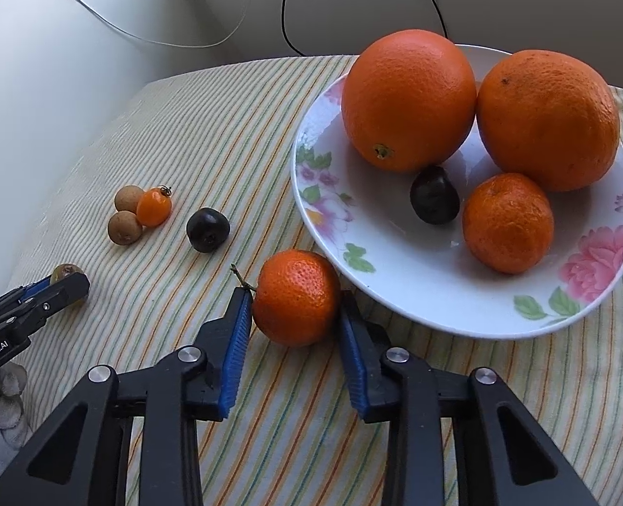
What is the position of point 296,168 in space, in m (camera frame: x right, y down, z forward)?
(-0.006, -0.038, 0.132)

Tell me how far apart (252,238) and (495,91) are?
140mm

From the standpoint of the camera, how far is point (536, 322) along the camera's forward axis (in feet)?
0.250

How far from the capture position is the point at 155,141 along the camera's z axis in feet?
0.842

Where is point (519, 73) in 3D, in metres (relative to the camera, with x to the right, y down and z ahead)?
(0.082, -0.065, 0.080)

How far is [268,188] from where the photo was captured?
0.178 metres

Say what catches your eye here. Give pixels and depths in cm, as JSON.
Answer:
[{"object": "mandarin", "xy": [297, 297], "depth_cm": 10.3}, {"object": "dark plum", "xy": [434, 196], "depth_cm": 11.8}, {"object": "floral plate", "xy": [385, 265], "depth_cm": 10.9}, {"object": "small orange fruit", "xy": [153, 206], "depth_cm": 18.6}]

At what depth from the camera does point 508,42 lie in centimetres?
28.4

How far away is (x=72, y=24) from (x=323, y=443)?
53.3 centimetres

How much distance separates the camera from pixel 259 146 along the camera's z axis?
0.655ft

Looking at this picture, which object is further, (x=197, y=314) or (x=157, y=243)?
(x=157, y=243)

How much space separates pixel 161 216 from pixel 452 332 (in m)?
0.188

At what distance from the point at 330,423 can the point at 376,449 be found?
0.022m

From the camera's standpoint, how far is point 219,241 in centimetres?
16.4

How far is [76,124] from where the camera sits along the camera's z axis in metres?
0.303

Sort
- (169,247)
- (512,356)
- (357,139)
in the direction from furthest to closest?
(169,247), (357,139), (512,356)

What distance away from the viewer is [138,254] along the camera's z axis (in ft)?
0.612

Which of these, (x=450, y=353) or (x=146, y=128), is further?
(x=146, y=128)
